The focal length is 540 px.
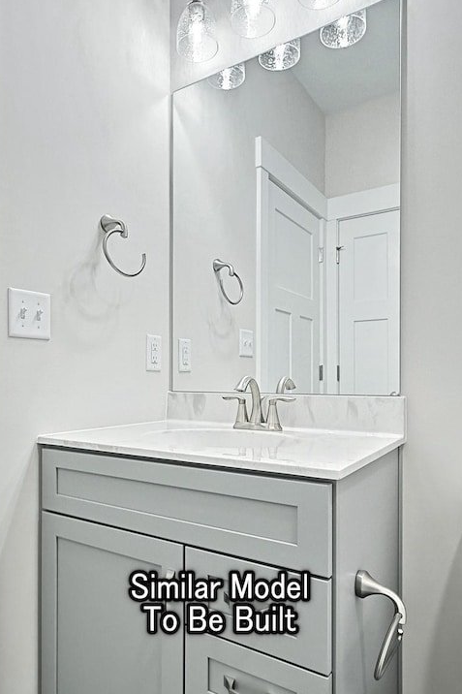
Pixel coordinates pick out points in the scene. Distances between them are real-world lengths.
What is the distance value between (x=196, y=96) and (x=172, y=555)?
1.46 m

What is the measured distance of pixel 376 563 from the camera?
1.14m

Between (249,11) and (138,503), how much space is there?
1394 millimetres

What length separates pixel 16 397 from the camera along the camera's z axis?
1.25 m

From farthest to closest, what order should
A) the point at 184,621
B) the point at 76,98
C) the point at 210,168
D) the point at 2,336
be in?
the point at 210,168
the point at 76,98
the point at 2,336
the point at 184,621

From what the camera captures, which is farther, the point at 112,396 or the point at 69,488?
the point at 112,396

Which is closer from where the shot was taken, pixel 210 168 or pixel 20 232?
pixel 20 232

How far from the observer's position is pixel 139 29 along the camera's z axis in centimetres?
171

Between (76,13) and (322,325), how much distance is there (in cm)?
107

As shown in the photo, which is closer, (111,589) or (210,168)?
(111,589)

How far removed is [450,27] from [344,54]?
278 mm

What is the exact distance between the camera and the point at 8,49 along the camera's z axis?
49.6 inches

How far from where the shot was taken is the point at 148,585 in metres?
1.09

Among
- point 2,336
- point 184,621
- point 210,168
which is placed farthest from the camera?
point 210,168

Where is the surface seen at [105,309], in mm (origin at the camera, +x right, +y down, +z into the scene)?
(-359, -105, 1524)

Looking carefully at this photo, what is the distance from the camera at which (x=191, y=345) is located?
1782 mm

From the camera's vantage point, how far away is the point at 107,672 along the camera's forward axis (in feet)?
3.77

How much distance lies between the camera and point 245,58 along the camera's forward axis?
172 centimetres

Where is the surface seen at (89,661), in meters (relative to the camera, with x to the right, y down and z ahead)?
(-0.32, 0.71, 1.18)

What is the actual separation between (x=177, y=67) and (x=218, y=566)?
162 centimetres

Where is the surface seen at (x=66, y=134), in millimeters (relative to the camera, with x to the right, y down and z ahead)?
(-432, -555, 1414)

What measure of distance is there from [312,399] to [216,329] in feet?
1.36

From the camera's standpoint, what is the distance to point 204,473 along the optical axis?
1017mm
